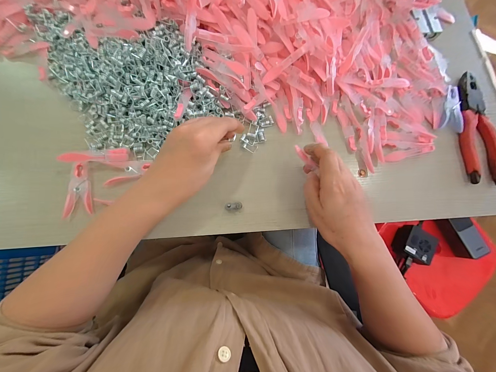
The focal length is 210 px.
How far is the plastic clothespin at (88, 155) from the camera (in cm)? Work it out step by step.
Endpoints: (58, 156), (129, 154)
Physical size ≈ 9.7 cm
Size in the image = √((129 - 58)² + (156 - 154)²) = 71 px
Depth = focal length · physical size / size in the image = 210 · 9.7 / 71 = 28.7 cm
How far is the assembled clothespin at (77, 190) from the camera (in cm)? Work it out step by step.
Endpoints: (86, 161), (89, 214)
Physical size ≈ 7.2 cm
Size in the image = √((89 - 86)² + (214 - 161)²) = 53 px
Depth = focal length · physical size / size in the image = 210 · 7.2 / 53 = 28.5 cm
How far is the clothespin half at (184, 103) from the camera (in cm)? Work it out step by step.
Endpoints: (189, 87), (175, 119)
Physical size ≈ 5.0 cm
Size in the image = √((189 - 175)² + (119 - 87)²) = 35 px
Depth = focal length · physical size / size in the image = 210 · 5.0 / 35 = 30.0 cm
